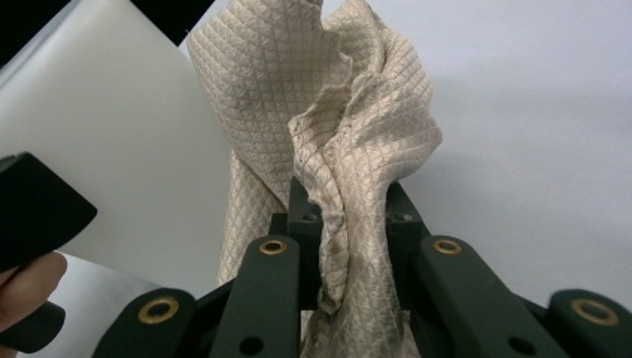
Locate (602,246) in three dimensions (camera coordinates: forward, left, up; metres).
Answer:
(0.102, -0.092, -0.022)

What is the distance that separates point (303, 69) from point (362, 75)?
0.056 ft

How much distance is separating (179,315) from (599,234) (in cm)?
12.6

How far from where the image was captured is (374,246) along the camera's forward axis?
0.075 m

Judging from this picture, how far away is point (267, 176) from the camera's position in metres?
0.105

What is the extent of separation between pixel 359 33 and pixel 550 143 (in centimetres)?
9.1

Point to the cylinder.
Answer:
[112, 149]

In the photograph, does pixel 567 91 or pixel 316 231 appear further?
pixel 567 91

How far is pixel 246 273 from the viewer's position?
64mm

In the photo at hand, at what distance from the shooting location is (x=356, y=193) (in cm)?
8.1

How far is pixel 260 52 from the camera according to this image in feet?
0.280

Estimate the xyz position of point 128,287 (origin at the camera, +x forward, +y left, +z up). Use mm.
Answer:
(237, 137, -80)

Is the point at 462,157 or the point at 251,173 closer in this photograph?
the point at 251,173

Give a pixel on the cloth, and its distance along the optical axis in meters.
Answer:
(351, 149), 0.086 meters

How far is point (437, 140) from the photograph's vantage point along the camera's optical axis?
9.8 cm

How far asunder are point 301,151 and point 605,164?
0.109 m

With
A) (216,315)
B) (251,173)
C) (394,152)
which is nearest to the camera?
(216,315)

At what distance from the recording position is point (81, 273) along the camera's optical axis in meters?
0.290

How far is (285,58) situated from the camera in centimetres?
8.8
